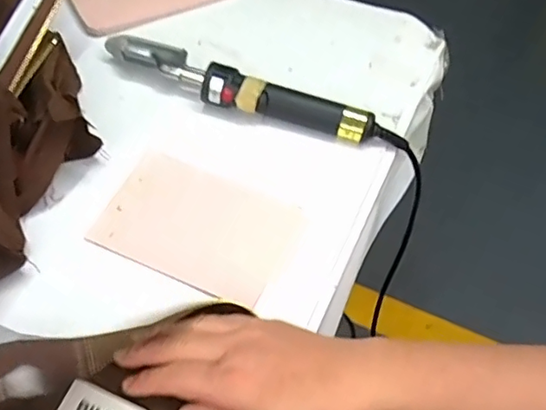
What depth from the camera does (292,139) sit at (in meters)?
0.522

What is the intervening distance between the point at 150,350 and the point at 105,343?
0.034 metres

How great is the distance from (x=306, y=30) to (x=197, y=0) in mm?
125

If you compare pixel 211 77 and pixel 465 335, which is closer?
pixel 211 77

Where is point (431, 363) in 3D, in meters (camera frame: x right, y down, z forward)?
(0.098, 0.099, 0.353)

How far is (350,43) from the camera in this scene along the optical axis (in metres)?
0.597

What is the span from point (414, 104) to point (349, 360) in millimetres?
307

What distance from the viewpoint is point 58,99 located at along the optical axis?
423 millimetres

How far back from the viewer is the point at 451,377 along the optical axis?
0.347 m

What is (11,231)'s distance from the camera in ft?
1.327

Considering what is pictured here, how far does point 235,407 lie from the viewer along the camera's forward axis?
13.33 inches

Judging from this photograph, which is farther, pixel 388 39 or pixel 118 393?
pixel 388 39

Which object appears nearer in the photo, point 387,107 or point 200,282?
point 200,282

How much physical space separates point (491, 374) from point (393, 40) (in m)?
0.376

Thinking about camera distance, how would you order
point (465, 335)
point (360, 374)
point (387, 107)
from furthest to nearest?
1. point (465, 335)
2. point (387, 107)
3. point (360, 374)

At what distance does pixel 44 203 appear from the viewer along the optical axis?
45.3 centimetres

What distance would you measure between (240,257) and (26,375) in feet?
0.765

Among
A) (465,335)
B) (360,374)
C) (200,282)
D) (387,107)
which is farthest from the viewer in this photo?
(465,335)

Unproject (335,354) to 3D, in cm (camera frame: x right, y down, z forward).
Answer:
(3.9, 9.4, 35.7)

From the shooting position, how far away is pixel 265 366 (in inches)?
13.49

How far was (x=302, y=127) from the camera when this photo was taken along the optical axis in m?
0.522

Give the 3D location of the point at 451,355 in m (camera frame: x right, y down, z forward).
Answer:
(0.112, 0.095, 0.359)

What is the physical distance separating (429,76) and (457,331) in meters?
0.818
